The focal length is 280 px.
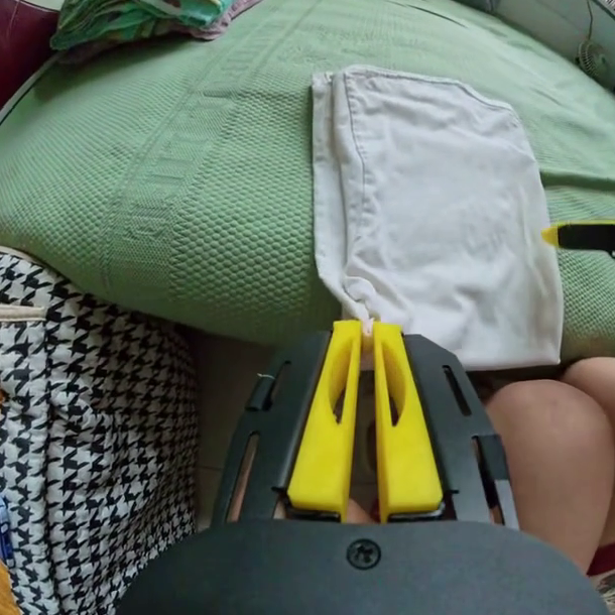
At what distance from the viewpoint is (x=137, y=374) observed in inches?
14.25

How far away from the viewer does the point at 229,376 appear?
641 mm

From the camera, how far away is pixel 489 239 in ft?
0.880

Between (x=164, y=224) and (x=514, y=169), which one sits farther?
(x=514, y=169)

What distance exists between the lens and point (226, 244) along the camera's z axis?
242 millimetres

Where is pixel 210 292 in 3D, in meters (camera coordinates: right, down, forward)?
(-0.086, -0.014, 0.248)

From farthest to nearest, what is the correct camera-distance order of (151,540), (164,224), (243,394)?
(243,394) > (151,540) > (164,224)

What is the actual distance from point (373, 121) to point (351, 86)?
58 mm

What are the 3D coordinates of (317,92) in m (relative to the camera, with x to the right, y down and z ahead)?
(-0.002, -0.253, 0.286)

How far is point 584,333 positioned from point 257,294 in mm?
381

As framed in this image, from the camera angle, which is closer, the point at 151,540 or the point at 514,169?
the point at 514,169

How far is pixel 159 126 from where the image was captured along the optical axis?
0.273 m

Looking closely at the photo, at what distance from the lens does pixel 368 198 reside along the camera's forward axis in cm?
25.9

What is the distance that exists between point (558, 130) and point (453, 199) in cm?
38.3

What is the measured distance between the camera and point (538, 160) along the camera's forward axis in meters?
0.287

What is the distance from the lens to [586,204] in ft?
0.940

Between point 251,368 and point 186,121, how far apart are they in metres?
0.505

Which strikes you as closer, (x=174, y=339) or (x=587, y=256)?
(x=587, y=256)

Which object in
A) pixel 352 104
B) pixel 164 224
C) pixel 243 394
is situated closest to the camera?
pixel 164 224

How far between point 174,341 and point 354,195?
0.371m

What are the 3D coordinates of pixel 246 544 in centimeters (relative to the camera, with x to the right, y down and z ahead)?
(-1.6, 4.8, 4.6)

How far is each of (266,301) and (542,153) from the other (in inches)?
17.73

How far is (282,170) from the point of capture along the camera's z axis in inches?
10.50
